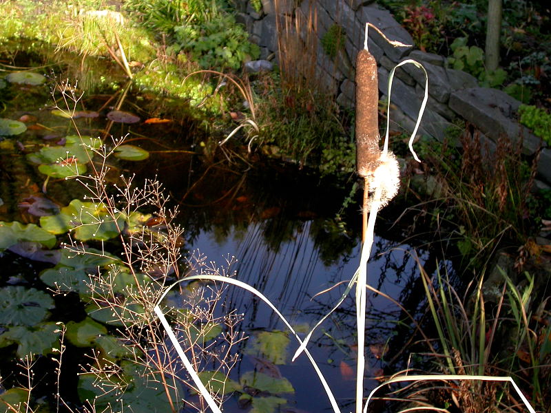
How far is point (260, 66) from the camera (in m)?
5.277
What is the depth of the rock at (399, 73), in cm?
446.9
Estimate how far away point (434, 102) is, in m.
4.215
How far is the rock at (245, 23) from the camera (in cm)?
571.9
